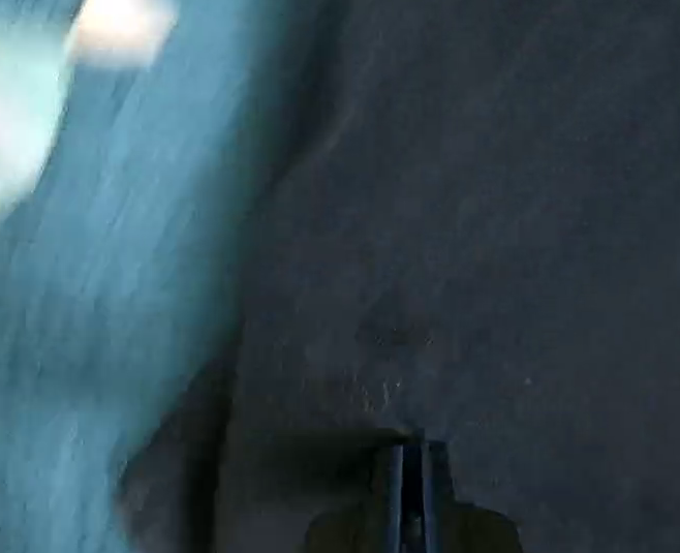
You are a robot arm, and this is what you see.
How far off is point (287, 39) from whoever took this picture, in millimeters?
200
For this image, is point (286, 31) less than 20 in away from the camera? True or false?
True
